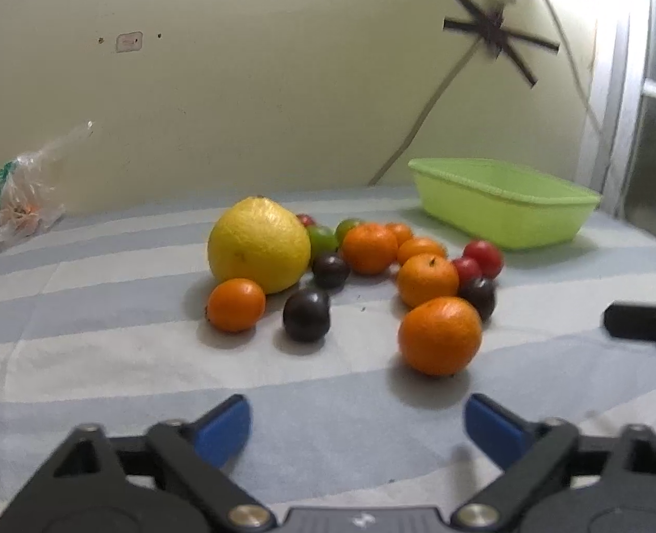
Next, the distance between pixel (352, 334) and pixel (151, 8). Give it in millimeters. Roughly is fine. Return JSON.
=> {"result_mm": 464}
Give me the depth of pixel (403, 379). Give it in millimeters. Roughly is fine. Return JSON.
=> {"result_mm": 182}
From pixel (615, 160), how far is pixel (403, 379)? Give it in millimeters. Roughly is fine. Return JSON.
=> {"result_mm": 709}
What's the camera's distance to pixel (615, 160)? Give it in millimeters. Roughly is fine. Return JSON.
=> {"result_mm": 586}
